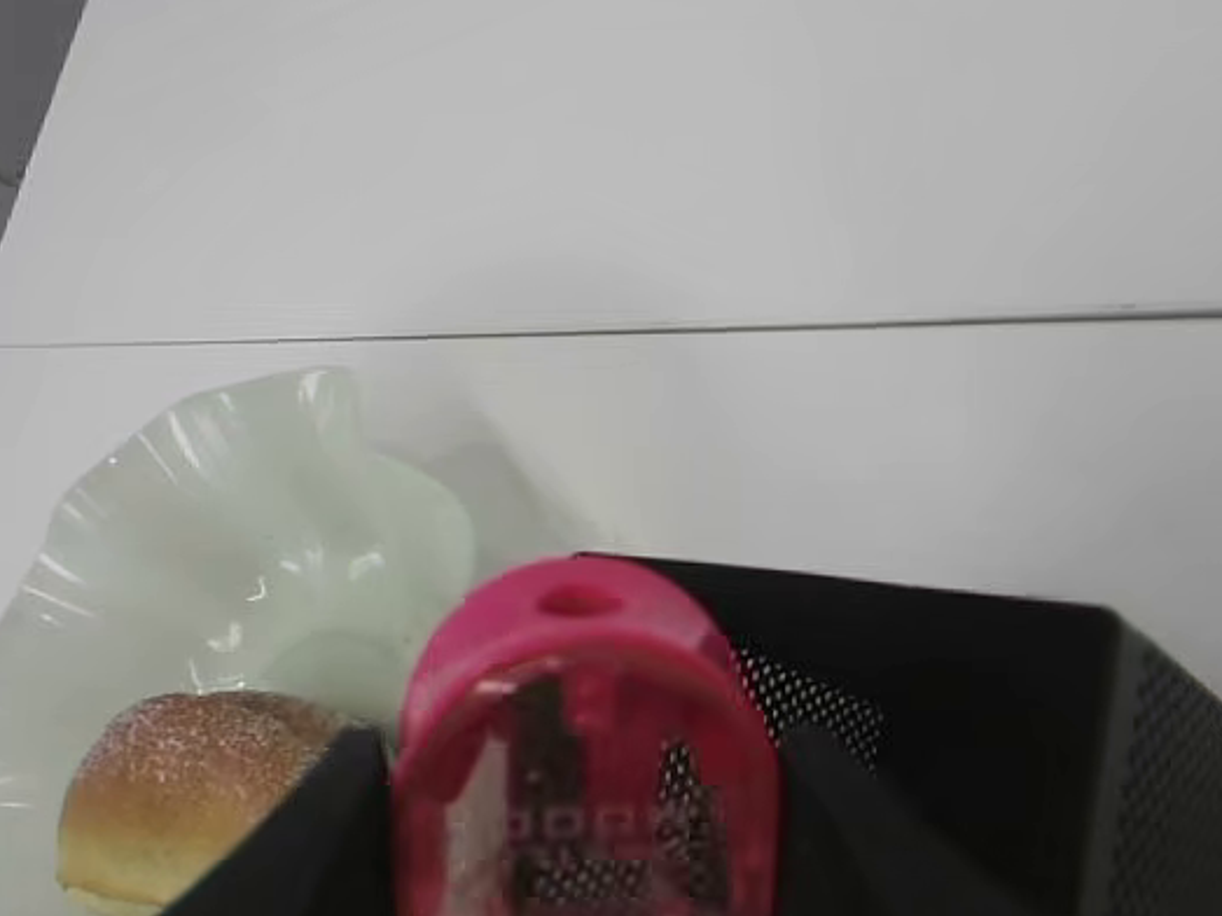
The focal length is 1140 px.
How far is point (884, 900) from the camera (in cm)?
8.4
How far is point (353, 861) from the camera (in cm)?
9.4
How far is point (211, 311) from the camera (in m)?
0.476
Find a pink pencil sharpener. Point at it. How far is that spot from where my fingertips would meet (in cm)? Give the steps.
Where the fingertips would meet: pixel (571, 756), depth ≈ 12.1 cm
Pink pencil sharpener: pixel (575, 776), depth ≈ 10.3 cm
Ahead = object depth - fingertip depth = 10.3 - 12.1 = -1.8 cm
Right of the fingertips ≈ 0.1 cm
Down from the fingertips ≈ -0.2 cm
Straight-line distance = √(ahead² + right² + down²) = √((-1.8)² + 0.1² + (-0.2)²) = 1.8 cm
